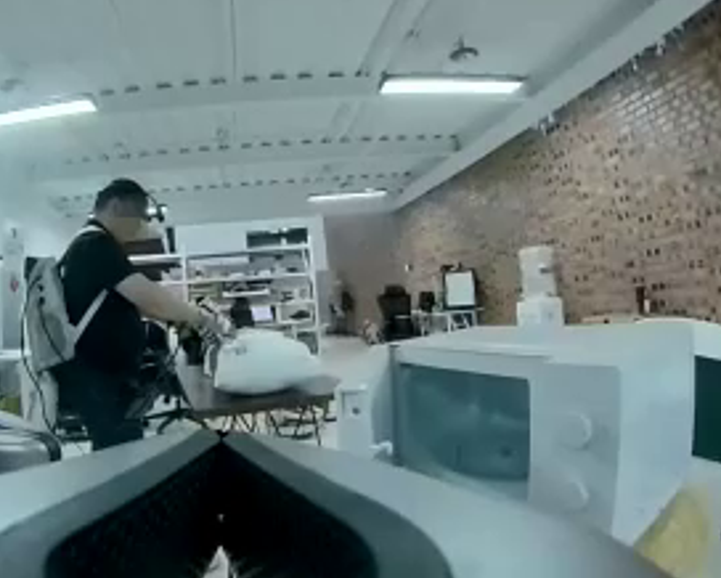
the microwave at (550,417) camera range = 0.5 m.
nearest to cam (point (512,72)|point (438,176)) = Point (512,72).
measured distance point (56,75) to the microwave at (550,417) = 3.5 m.
